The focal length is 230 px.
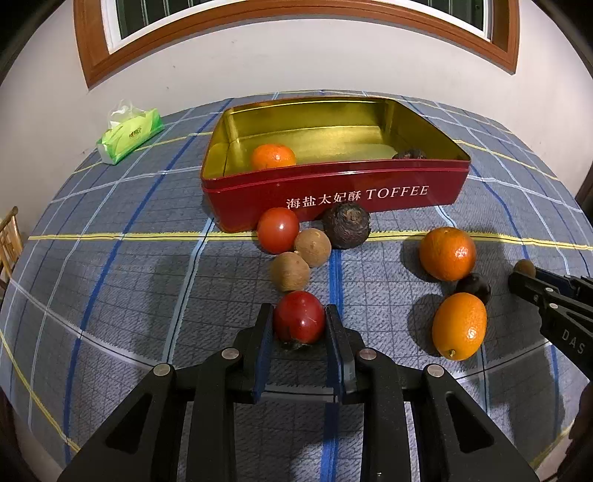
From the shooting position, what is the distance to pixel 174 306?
5.53 inches

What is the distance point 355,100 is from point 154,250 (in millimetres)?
301

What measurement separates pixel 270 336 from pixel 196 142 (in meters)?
0.316

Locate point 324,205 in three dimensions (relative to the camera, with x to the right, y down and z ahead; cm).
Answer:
(2.0, -3.4, 16.9)

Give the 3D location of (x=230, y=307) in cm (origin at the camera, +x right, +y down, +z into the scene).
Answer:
(-4.4, 3.7, 13.9)

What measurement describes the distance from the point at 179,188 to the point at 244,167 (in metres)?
0.078

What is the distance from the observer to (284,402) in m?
0.103

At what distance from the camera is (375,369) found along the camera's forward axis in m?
0.069

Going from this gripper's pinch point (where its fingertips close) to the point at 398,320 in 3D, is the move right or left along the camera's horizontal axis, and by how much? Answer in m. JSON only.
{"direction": "right", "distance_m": 0.062}

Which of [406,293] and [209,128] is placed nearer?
[406,293]

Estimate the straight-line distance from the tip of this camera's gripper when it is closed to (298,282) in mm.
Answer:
17

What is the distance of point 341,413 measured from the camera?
97mm

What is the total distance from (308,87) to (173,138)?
0.425 m

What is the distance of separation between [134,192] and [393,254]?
301 mm

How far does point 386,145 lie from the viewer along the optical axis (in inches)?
10.15

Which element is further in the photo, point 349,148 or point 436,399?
point 349,148

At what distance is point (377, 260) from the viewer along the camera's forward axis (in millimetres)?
155

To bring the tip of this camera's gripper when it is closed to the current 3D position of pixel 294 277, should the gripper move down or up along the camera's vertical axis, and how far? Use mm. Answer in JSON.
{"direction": "up", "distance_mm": 20}

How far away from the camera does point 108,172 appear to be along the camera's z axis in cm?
29.1

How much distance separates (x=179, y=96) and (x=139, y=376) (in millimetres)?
740

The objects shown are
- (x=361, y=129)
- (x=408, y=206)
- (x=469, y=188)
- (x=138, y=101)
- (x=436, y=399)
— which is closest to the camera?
(x=436, y=399)

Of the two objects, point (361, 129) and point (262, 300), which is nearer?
point (262, 300)

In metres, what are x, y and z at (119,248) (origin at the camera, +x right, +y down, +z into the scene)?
(-0.178, -0.002, 0.176)

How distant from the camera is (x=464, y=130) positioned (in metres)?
0.327

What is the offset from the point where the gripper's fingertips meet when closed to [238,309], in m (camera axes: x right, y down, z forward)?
(-0.038, 0.002, 0.008)

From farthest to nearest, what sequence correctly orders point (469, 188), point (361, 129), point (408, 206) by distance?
point (361, 129)
point (469, 188)
point (408, 206)

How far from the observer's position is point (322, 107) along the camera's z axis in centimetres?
26.2
